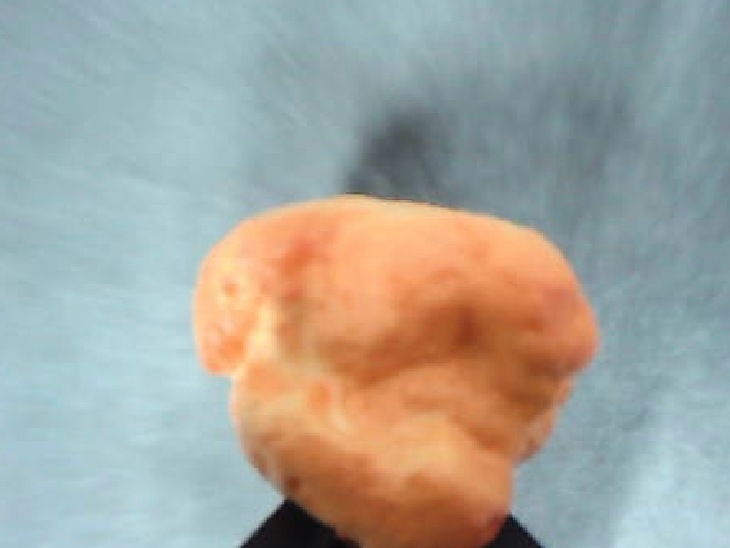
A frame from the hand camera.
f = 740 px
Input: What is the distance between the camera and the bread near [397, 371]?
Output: approx. 87mm
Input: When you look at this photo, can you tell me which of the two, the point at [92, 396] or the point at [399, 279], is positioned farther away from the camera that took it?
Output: the point at [92, 396]
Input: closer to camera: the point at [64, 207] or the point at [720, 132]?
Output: the point at [720, 132]
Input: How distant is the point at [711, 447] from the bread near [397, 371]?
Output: approx. 89mm
